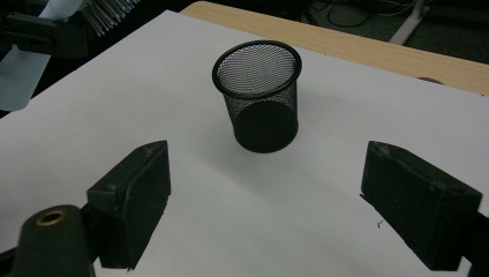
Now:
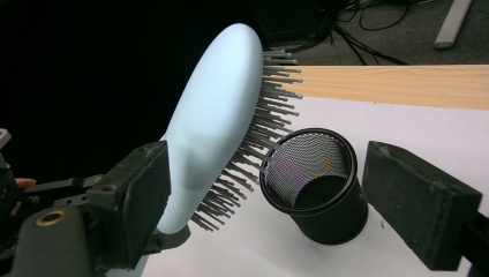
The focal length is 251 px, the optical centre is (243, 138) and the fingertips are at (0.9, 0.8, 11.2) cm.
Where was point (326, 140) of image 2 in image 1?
[283, 54]
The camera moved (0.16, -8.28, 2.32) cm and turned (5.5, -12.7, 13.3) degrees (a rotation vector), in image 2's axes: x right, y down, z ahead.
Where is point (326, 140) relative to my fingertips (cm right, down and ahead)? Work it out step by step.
Match in image 1: (283, 54)
Lens distortion: small
Without the rotation = (283, 54) rotated by (-5.5, 12.7, -13.3) degrees = (322, 63)
Disparity in y = 63 - 140 = -77 px
Pixels from centre = 63 - 138 = -75 px
Depth = (focal length * move down - pixels from centre * move ahead) / disparity = (251 * (-8.28) - (-75) * 2.32) / (-77) = (-2078.28 - (-174)) / (-77) = -1904.28 / (-77) = 24.7 cm
Right of the camera = (x - centre x) * depth / focal length = (326 - 243) * 24.7 / 251 = 8.2 cm
Down from the camera = (y - centre y) * depth / focal length = (140 - 138) * 24.7 / 251 = 0.2 cm
From the fingertips = (right, down, depth) - fingertips = (8.2, 0.2, 24.7) - (0.9, 0.8, 11.2) = (7.3, -0.6, 13.5) cm
Is that point where the fingertips would close? no
